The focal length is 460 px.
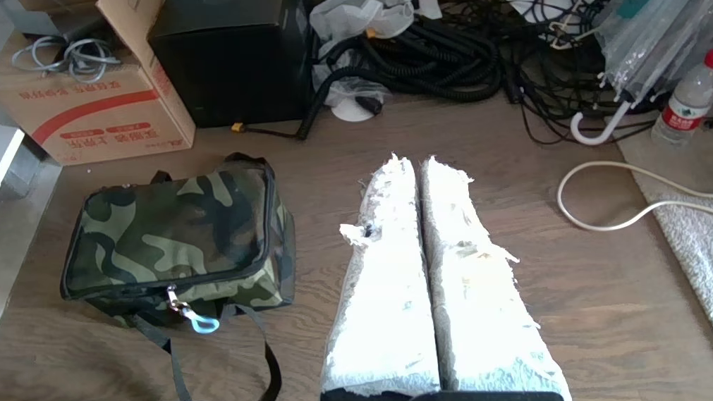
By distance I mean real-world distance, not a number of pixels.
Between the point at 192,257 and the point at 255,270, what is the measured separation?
98mm

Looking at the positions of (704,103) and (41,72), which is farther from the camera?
(41,72)

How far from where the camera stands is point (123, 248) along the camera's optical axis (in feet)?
2.310

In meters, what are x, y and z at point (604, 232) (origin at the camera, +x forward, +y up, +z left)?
(0.802, -0.057, -0.446)

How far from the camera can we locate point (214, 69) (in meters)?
0.946

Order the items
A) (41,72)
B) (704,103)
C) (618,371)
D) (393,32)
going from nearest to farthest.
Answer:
(618,371) < (704,103) < (41,72) < (393,32)

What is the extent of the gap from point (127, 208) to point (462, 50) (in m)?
0.770

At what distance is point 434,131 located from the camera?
99.6cm

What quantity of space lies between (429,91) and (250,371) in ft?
2.264

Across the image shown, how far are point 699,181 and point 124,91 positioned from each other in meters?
1.117

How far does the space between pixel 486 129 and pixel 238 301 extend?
61.4 cm

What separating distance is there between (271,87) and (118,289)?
0.510 meters

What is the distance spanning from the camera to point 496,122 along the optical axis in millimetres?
984

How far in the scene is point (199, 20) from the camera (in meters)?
0.890

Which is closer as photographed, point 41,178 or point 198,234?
point 198,234

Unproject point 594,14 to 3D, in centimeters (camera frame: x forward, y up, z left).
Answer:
(101.3, 42.3, -54.0)

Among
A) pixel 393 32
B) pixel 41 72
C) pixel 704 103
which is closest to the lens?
pixel 704 103

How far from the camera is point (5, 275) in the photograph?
940 mm

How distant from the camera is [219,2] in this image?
3.027 feet

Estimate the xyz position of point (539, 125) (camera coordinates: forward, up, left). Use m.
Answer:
(0.964, 0.162, -0.391)

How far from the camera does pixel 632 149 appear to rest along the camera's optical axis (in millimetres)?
885

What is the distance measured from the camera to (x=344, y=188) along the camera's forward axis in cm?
94.2
